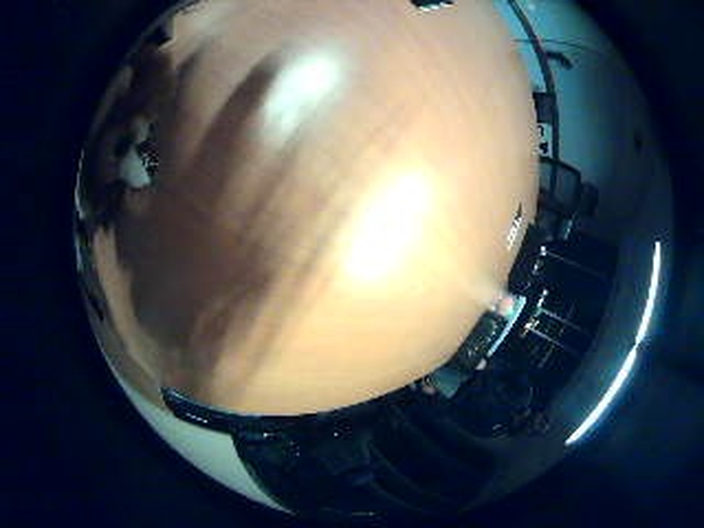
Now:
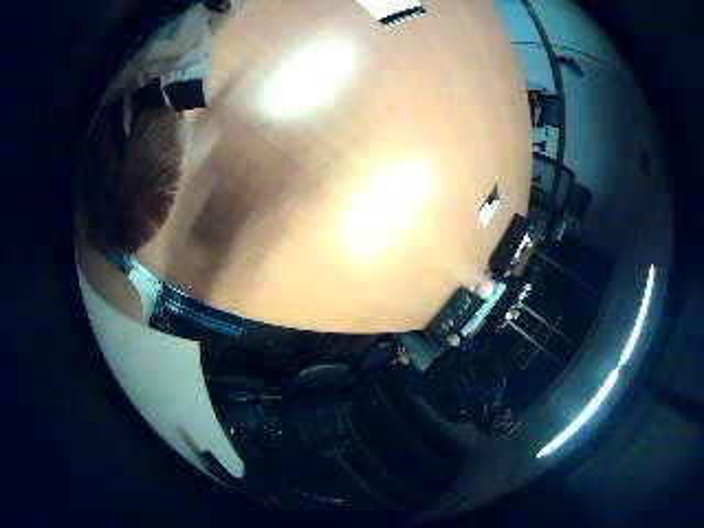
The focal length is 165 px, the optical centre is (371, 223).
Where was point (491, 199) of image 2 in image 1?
[517, 216]
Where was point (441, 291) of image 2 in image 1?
[466, 322]
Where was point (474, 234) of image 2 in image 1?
[501, 260]
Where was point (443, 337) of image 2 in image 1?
[469, 363]
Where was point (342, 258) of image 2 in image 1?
[372, 348]
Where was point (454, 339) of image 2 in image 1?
[480, 363]
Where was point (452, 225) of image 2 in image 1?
[486, 262]
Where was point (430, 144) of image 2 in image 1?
[478, 177]
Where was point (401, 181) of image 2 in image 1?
[448, 238]
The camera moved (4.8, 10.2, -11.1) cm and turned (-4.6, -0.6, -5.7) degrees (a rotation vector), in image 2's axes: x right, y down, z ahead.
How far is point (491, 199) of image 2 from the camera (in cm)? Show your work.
Match in image 1: (517, 216)
Lens distortion: too large to triangulate
Depth by eye ≈ 59.8 cm
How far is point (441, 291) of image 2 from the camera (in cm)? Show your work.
Match in image 1: (466, 322)
Lens distortion: too large to triangulate
Depth by eye ≈ 72.1 cm
